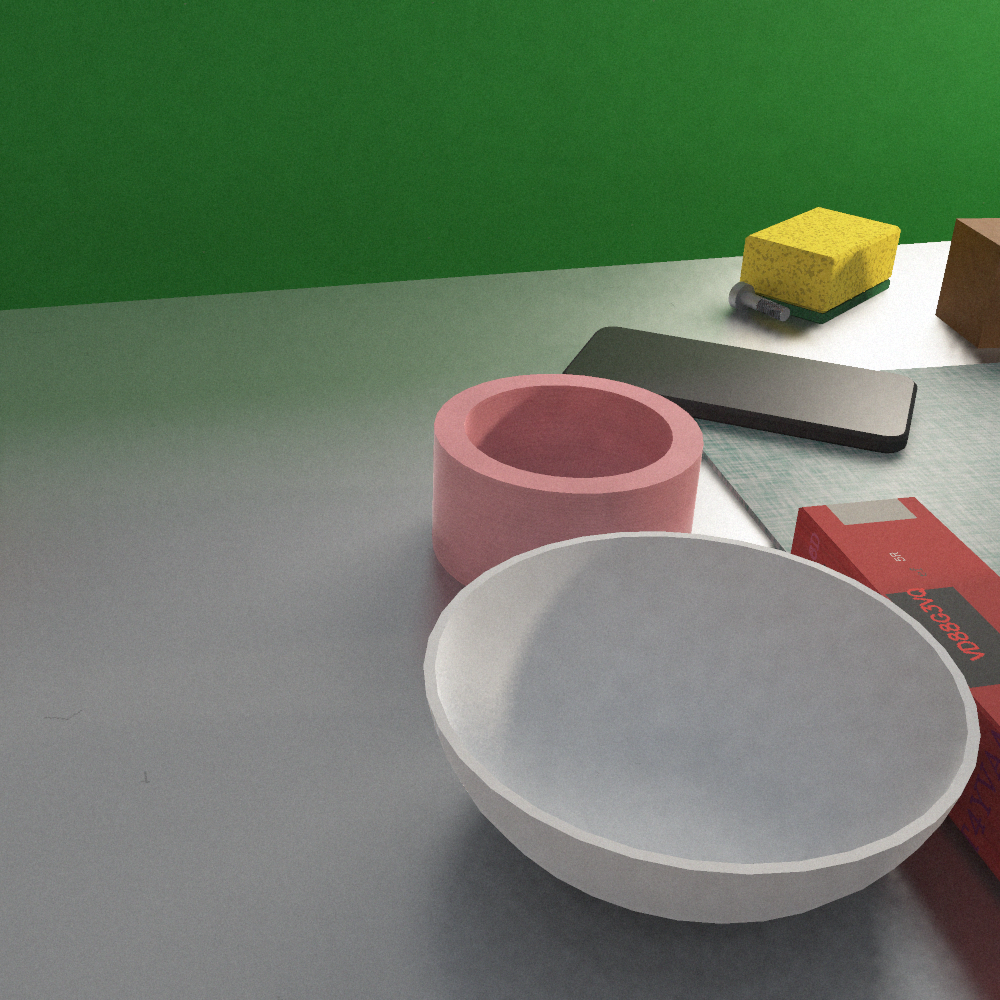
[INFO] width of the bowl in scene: 5.3 inches.
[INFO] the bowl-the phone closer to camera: The bowl.
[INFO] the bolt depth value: 27.6 inches.
